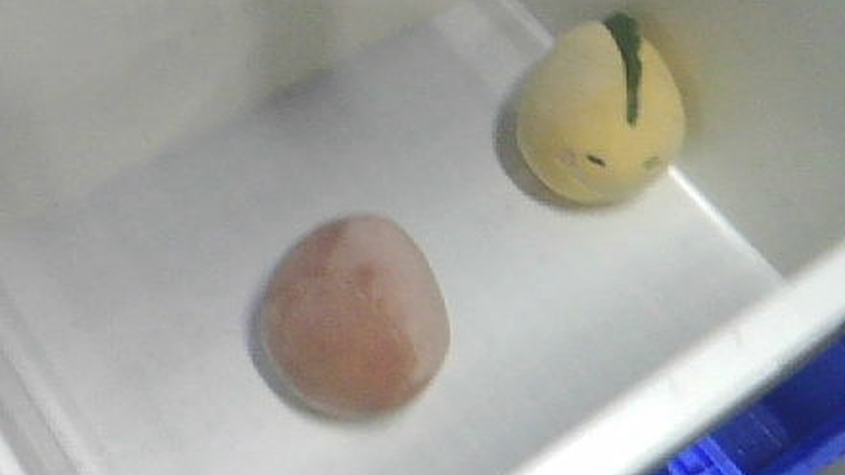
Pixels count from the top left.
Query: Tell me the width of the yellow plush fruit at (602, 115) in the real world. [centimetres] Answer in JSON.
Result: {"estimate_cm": 8.0}
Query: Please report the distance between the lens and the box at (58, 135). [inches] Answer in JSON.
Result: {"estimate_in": 16.9}
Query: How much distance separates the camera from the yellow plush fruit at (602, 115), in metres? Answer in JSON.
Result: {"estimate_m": 0.449}
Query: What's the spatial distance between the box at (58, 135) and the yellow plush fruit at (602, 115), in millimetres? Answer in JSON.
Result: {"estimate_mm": 252}
